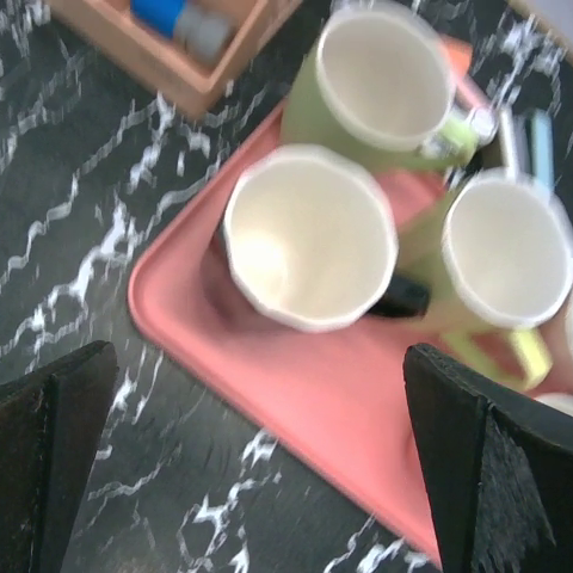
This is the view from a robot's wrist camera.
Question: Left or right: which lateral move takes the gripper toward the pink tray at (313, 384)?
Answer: right

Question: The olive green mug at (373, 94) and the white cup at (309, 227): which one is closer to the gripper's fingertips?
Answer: white cup

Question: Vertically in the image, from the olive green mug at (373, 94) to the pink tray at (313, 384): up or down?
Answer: down

